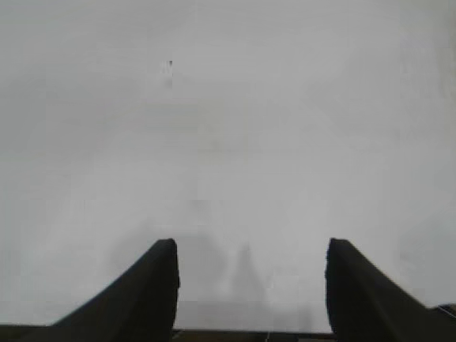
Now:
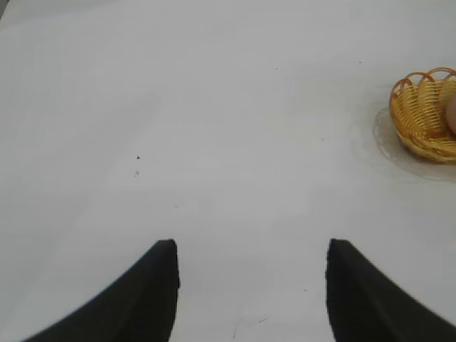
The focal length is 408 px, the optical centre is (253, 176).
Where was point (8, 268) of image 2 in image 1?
[33, 184]
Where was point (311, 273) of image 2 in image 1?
[360, 230]
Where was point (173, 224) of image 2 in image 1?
[212, 153]
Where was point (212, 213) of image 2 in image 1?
[257, 144]
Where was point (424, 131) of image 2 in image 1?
out of view
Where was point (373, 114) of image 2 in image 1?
out of view
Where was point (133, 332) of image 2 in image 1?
on the gripper
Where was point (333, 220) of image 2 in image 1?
[396, 169]
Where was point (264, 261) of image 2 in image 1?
[309, 210]
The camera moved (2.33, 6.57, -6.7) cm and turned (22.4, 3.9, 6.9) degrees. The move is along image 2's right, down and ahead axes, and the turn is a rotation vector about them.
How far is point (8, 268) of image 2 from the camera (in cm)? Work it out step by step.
Same point in image 1: (33, 184)
Lens distortion: small
Corrected for the turn = (33, 184) rotated by (-22.4, -3.9, -6.9) degrees = (-17, 392)
Shift in y = 392 − 268 = 124 px
Pixels from centre = 392 − 176 = 216 px
Depth = (focal length × move down − pixels from centre × move ahead) / shift = (408 × 6.57 − 216 × (-6.7)) / 124 = (2680.56 − (-1447.2)) / 124 = 4127.76 / 124 = 33.3 cm
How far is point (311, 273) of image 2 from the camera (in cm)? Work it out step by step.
Same point in image 1: (360, 230)
Lens distortion: small
Corrected for the turn = (360, 230) rotated by (-22.4, -3.9, -6.9) degrees = (360, 394)
Shift in y = 394 − 273 = 121 px
Pixels from centre = 394 − 176 = 218 px
Depth = (focal length × move down − pixels from centre × move ahead) / shift = (408 × 6.57 − 218 × (-6.7)) / 121 = (2680.56 − (-1460.6)) / 121 = 4141.16 / 121 = 34.2 cm
